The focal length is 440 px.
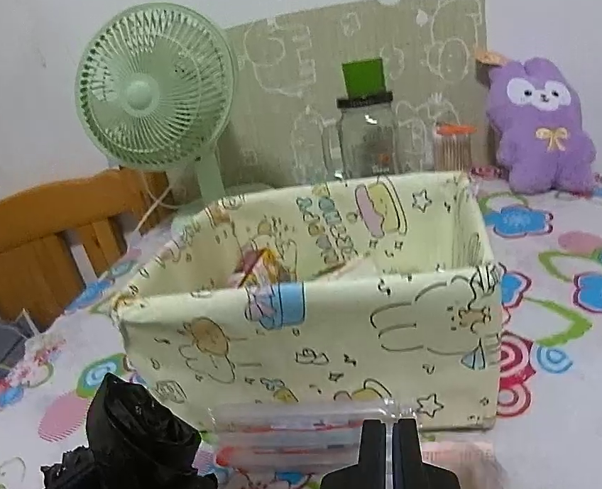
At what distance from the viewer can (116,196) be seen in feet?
2.506

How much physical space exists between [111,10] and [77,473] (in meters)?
0.780

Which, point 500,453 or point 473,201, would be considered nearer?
point 500,453

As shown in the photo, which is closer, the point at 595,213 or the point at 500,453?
the point at 500,453

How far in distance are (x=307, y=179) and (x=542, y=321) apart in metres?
0.506

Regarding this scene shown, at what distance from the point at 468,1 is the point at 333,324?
58.8 cm

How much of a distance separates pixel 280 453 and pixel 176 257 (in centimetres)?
14.3

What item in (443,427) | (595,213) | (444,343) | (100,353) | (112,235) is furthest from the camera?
(112,235)

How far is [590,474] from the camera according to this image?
0.152 m

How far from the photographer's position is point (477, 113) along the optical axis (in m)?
0.617

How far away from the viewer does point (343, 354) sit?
19.3 cm

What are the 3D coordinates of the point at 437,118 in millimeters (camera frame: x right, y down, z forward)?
(201, -201, 635)

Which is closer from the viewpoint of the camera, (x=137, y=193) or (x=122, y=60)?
(x=122, y=60)

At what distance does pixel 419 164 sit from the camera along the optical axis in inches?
26.36

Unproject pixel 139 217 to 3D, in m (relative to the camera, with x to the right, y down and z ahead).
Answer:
(-0.298, -0.058, 0.768)

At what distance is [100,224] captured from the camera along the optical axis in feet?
2.638

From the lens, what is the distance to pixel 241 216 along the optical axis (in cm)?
34.2

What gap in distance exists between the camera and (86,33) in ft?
2.228

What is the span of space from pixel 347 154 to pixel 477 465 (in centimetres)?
43.3

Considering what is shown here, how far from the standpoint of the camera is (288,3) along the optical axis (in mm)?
610

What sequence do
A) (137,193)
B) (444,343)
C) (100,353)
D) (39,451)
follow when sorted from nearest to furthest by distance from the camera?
(444,343) < (39,451) < (100,353) < (137,193)

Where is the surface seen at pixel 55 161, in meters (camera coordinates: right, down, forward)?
(-0.513, -0.190, 0.796)

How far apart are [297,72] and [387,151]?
0.748 feet
